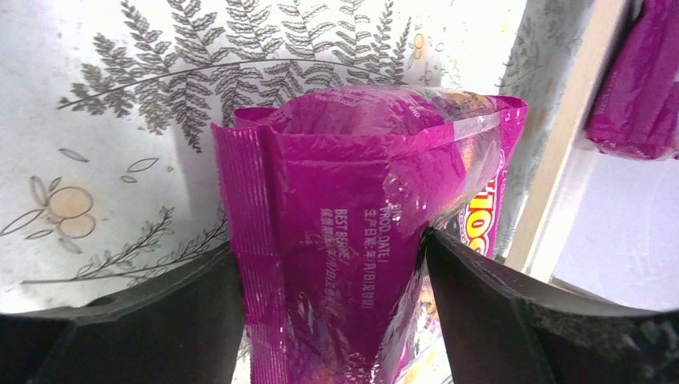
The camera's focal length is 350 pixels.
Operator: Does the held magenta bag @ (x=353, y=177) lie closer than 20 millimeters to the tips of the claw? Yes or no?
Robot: No
